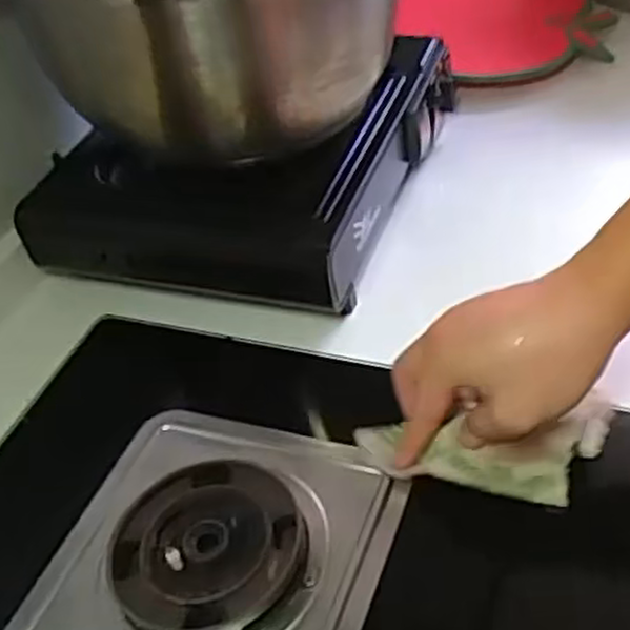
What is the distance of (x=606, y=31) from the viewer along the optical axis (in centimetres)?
86.4

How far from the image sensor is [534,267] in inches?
32.96

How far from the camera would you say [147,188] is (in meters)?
0.63

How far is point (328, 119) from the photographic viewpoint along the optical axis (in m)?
0.58

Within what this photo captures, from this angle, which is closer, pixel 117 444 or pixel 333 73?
pixel 333 73

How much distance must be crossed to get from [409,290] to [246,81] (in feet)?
1.20

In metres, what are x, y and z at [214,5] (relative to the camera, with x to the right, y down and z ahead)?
(-0.056, -0.180, 0.481)

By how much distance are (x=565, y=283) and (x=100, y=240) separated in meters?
0.37

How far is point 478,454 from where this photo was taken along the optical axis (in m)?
0.47

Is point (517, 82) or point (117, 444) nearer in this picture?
point (517, 82)

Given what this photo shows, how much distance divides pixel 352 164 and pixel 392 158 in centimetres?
9.2

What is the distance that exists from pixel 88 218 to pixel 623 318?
0.41 meters

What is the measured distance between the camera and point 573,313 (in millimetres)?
389

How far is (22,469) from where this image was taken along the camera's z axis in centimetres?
87.7

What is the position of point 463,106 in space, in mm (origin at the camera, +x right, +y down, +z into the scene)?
(161, -222, 836)

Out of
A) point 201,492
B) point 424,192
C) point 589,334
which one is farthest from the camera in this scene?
point 424,192

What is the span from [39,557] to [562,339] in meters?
0.69

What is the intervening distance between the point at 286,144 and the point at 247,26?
0.328 ft

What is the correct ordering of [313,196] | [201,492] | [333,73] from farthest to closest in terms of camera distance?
[313,196] > [333,73] > [201,492]

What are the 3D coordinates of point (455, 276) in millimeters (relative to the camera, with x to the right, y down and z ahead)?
(153, -42, 836)

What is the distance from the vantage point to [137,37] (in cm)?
50.2

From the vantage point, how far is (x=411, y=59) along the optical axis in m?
0.78

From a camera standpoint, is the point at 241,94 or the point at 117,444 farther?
the point at 117,444
